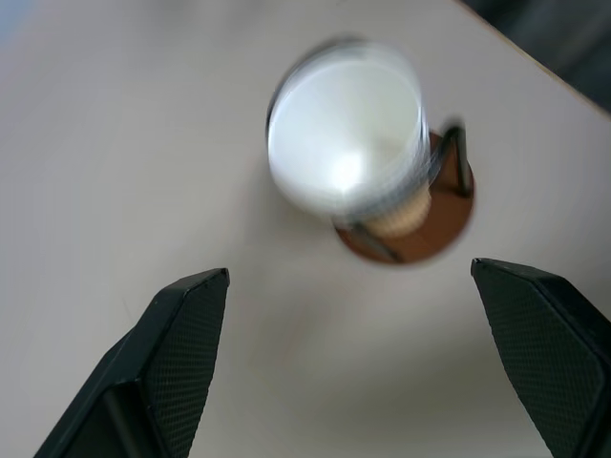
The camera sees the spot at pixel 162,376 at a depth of 0.063 metres.
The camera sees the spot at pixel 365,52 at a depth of 0.170 metres.
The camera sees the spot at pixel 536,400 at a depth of 0.076 metres.
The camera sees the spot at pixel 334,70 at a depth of 0.177 metres.
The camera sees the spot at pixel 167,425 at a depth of 0.065 metres.
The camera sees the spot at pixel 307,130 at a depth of 0.189 metres.
